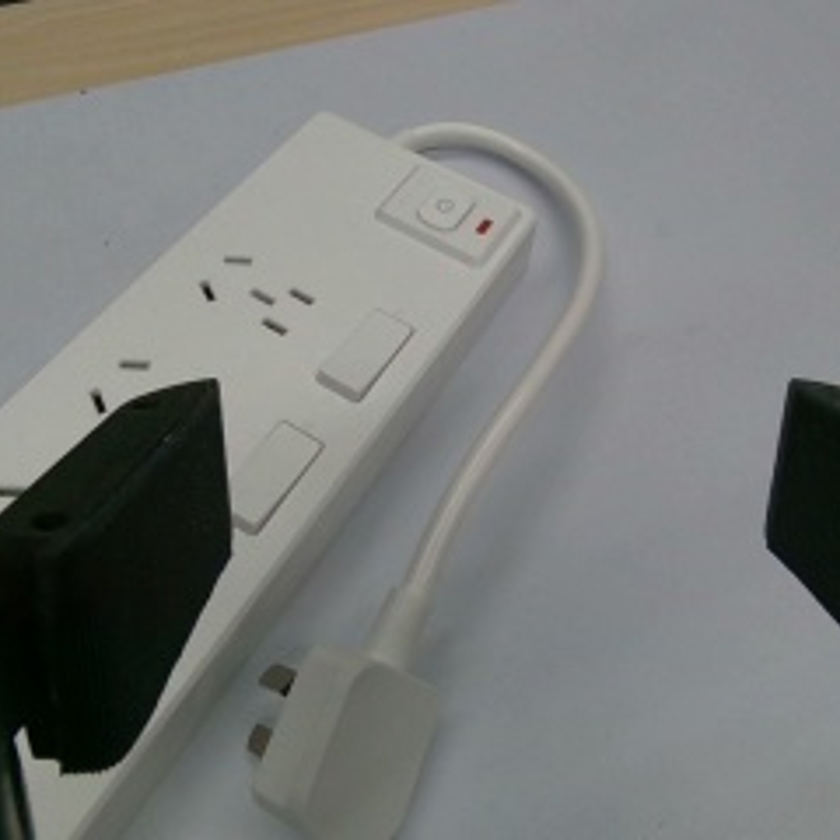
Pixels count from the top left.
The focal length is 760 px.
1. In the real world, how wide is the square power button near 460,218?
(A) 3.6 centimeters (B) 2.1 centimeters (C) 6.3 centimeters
(A)
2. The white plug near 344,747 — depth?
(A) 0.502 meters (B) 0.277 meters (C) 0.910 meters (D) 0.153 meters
(D)
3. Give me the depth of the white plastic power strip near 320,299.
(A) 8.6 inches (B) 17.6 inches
(A)
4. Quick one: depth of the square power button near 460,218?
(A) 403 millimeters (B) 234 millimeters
(B)
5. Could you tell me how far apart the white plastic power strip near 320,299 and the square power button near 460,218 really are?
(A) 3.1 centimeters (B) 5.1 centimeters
(B)
